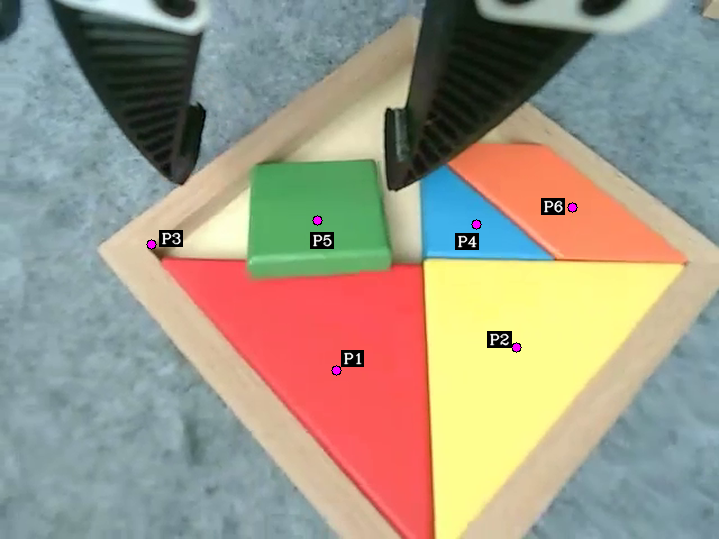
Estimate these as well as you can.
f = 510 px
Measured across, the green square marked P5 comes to 3.5 cm.
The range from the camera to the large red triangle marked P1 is 12.3 cm.
